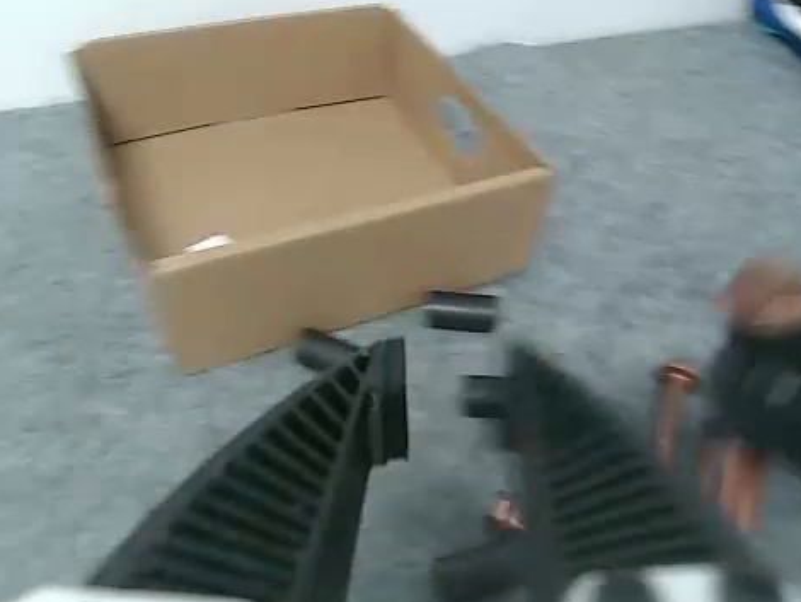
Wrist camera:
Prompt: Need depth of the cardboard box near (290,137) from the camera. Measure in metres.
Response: approx. 0.481 m

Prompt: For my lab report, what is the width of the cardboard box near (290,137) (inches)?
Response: approx. 8.0 in

